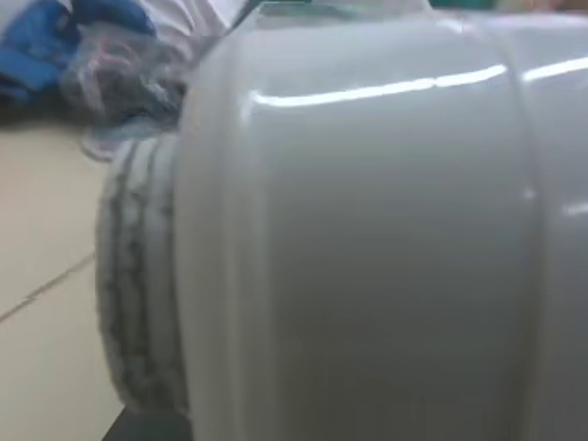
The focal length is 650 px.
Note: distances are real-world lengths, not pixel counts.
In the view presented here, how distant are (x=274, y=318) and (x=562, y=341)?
0.022 m

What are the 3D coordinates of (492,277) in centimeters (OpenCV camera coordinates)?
(1.5, 0.4, 5.0)

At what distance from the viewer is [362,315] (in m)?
0.049

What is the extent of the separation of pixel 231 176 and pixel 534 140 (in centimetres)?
2.4

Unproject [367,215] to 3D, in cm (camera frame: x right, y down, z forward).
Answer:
(0.6, 0.0, 5.0)

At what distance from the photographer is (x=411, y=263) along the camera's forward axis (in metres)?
0.050

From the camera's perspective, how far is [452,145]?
0.052m

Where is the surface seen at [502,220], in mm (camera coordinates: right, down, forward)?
(16, 0, 50)

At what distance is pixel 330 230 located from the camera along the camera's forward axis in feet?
0.163

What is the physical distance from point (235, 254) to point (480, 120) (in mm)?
22

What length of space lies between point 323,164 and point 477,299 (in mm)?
16

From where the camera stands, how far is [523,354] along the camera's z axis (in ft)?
0.166

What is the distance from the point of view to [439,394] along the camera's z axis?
1.99 inches

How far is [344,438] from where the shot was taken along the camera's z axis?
2.00 inches

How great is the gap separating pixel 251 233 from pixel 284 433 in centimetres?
1.6

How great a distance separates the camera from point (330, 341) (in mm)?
49

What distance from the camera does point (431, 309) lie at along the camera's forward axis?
5.0 cm
